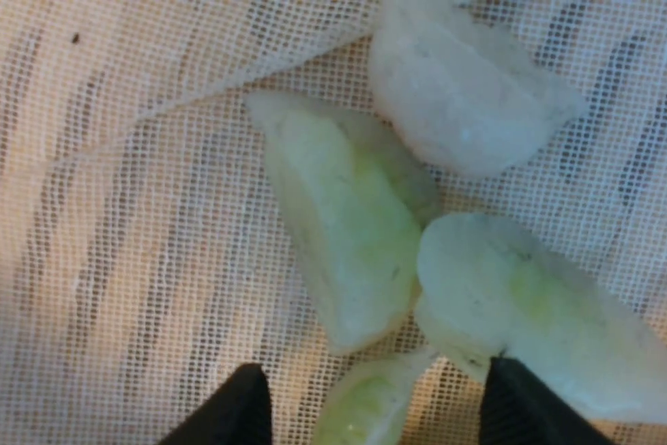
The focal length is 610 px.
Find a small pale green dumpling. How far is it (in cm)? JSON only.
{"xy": [352, 426], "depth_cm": 14.3}
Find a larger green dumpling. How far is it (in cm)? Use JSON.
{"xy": [541, 314], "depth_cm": 12.2}
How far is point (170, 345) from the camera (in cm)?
15.4
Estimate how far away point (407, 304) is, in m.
0.133
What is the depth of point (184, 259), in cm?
14.8
